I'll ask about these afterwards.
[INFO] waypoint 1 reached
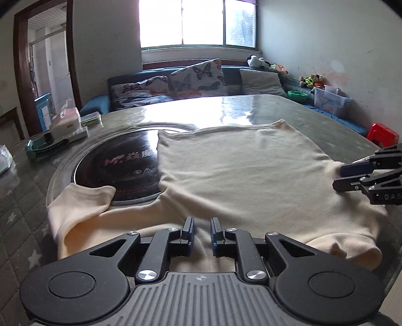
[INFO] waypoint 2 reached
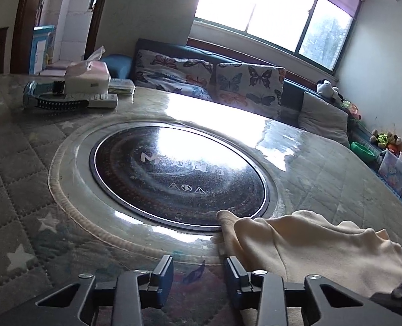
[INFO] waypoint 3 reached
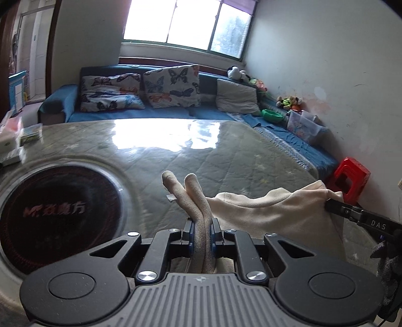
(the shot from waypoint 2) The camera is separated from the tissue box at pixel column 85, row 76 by 41 cm.
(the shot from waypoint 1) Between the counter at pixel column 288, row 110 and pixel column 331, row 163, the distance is 35 cm.
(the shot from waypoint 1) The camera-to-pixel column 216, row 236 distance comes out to 11 cm.
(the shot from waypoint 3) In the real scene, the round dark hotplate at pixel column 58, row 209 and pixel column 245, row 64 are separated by 345 cm, point to point.
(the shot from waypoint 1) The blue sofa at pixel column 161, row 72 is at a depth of 178 cm.
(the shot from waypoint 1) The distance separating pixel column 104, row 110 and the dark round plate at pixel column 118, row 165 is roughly 130 cm.
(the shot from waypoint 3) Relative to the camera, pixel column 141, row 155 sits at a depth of 37 cm.
